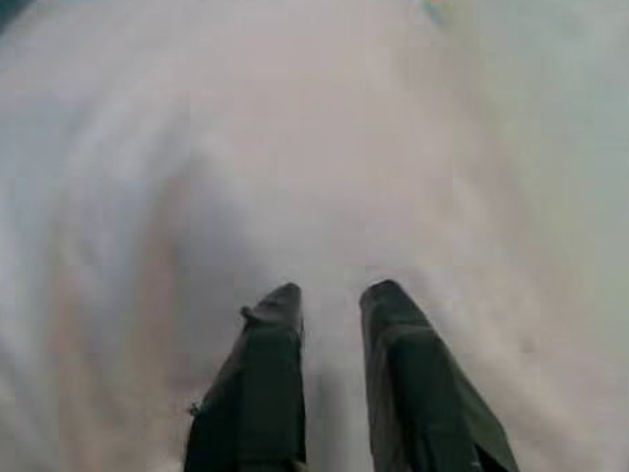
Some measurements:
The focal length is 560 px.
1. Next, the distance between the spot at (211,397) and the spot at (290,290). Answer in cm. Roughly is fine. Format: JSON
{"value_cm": 3}
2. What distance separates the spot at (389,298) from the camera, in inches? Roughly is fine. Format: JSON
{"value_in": 4}
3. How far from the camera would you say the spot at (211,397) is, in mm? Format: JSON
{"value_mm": 77}
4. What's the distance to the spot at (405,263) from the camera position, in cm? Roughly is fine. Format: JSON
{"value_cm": 16}
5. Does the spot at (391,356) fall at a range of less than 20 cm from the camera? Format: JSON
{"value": true}
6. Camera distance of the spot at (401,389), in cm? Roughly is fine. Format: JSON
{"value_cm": 8}
